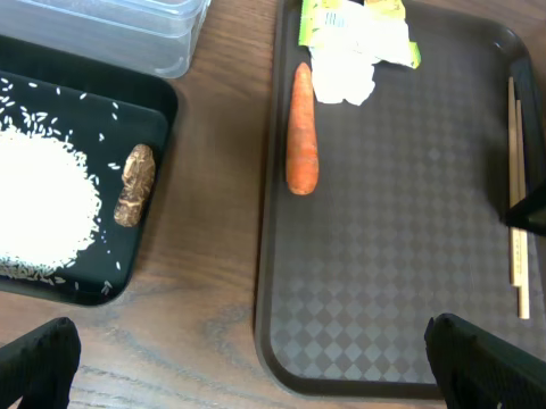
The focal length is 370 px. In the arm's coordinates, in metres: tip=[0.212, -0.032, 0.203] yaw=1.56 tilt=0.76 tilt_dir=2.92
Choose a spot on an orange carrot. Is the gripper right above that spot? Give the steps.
Orange carrot: at (303, 160)
Spot straight below the gripper: (199, 319)
Offset right in the image ≈ 0.079 m
Offset up in the image ≈ 0.132 m
Image right, in the arm's axes = (cos(yaw), sin(yaw)) = (cos(1.56), sin(1.56)) = (0.011, 1.000)
Image up, in the arm's axes = (-sin(yaw), cos(yaw)) = (-1.000, 0.011)
Move = offset right × image right + offset up × image up = 0.079 × (0.011, 1.000) + 0.132 × (-1.000, 0.011) = (-0.131, 0.080) m
New position = tip + move = (0.212, -0.032) + (-0.131, 0.080) = (0.081, 0.048) m
Distance to move = √((-0.131)² + 0.080²) = 0.153 m
Lined up (within 0.02 m)? 0.153 ≥ 0.02, so no
